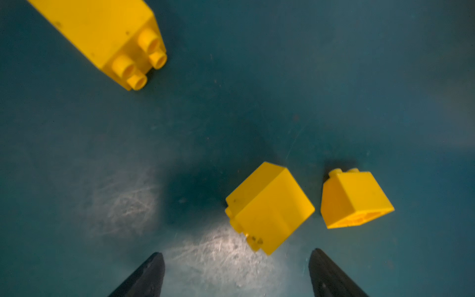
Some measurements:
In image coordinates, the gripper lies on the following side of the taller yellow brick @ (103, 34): right.
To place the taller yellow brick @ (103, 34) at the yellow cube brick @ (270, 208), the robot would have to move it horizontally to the right in the image.
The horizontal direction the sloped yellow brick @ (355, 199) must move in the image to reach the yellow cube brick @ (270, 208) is left.
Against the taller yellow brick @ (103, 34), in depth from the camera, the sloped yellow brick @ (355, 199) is farther.
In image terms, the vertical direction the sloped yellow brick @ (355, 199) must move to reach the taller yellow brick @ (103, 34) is up.
